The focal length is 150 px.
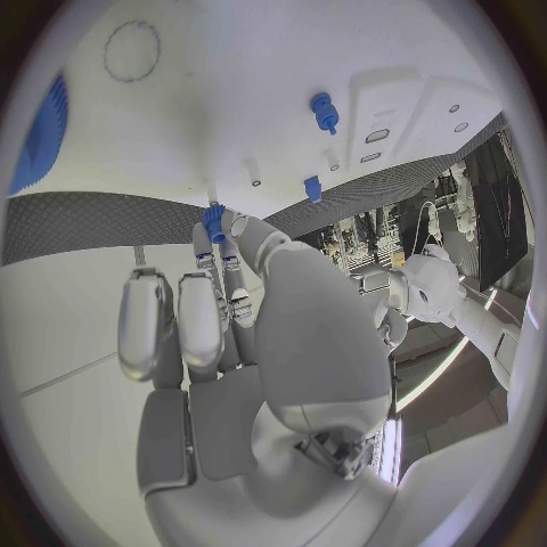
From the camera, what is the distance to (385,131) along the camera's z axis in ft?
0.308

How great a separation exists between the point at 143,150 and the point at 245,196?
134 millimetres

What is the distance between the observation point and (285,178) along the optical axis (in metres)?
0.172

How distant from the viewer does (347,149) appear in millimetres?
131

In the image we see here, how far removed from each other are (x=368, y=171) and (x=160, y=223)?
30.7 centimetres

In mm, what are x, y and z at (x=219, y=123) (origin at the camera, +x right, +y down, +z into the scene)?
(-31, -76, 77)

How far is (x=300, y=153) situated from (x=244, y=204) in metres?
0.107

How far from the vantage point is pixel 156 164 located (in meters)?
0.085

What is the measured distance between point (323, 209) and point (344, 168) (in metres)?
0.193

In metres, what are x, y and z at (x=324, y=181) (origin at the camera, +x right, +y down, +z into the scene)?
(0.083, -0.109, 0.203)

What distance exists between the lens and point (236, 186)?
0.158 metres

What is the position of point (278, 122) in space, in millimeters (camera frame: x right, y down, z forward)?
(8, -86, 90)

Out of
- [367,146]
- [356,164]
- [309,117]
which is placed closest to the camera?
[309,117]

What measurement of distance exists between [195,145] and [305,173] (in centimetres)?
13.2

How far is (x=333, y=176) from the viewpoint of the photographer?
19.0 cm

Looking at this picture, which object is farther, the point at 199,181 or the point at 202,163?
the point at 199,181

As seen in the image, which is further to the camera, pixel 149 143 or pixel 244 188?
pixel 244 188

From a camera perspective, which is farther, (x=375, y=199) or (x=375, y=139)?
(x=375, y=199)

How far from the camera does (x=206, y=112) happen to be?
6.6 cm

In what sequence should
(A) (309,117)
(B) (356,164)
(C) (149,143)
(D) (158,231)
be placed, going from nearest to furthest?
(C) (149,143) → (A) (309,117) → (B) (356,164) → (D) (158,231)

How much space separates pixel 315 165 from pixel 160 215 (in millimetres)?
192

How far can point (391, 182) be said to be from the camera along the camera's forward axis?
261mm

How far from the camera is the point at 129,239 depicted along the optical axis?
0.572 ft
